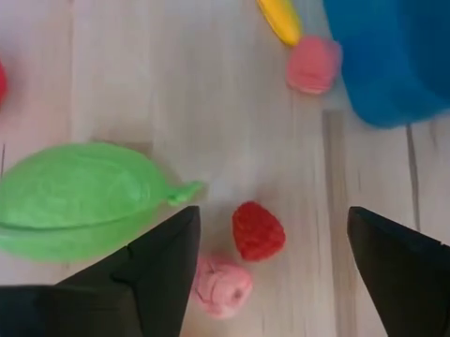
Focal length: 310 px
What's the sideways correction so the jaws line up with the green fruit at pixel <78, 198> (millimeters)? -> 73 millimeters to the left
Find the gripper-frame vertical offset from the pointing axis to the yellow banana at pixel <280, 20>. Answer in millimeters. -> 72 millimeters up
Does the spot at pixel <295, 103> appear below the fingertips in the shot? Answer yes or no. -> No
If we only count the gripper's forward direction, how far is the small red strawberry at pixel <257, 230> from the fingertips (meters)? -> 0.02 meters
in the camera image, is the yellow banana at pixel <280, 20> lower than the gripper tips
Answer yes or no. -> No
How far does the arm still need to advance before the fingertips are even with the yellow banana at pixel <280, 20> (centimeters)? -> 7 centimeters
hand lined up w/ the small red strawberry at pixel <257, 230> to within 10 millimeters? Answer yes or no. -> No
